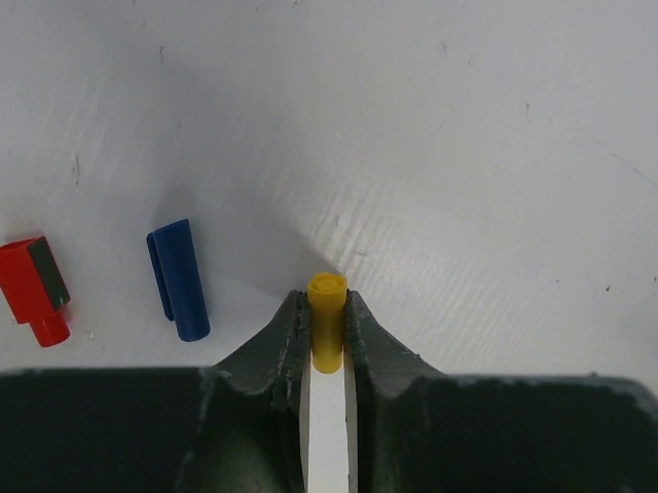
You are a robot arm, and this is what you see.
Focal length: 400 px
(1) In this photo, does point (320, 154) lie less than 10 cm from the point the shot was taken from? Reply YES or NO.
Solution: NO
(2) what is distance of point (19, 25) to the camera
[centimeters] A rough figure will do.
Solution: About 11 cm from the camera.
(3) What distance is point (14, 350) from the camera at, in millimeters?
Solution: Looks like 133 mm.
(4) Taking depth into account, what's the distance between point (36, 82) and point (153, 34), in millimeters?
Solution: That's roughly 36 mm.
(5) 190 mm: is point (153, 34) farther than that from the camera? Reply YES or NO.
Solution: NO
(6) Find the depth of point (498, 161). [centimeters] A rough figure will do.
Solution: I'd estimate 15 cm.
